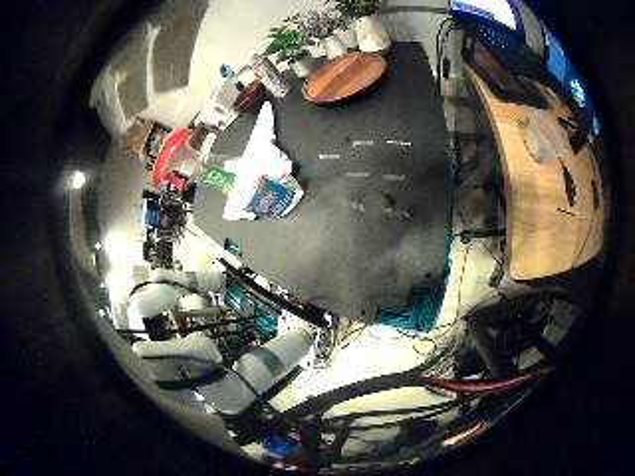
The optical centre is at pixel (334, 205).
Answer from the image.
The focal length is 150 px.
Order the spot at pixel (223,203) and the spot at pixel (441,221) by distance to the camera: which is closest? Reply in plain English.
The spot at pixel (441,221) is closest.
Compute the norm of the vector from the spot at pixel (296,114) to the spot at pixel (223,203). Reply in plain English.
The distance is about 16.6 inches.
Which would the camera see as farther away: the spot at pixel (423,96) or the spot at pixel (350,86)? Reply in plain English.
The spot at pixel (350,86) lies farther out.
How far from the camera would you say the spot at pixel (270,229) is? Reply in plain English.
Roughly 13.7 inches from the viewpoint.
How far is the spot at pixel (350,86) to the spot at pixel (423,96)? Reply in plain English.
Just about 7.3 inches.
The spot at pixel (296,114) and the spot at pixel (262,169): which one is nearer to the camera? Reply in plain English.
The spot at pixel (262,169), I think.
So how far is the spot at pixel (262,169) from the spot at pixel (441,221)? Reply in plain English.
~12.1 inches
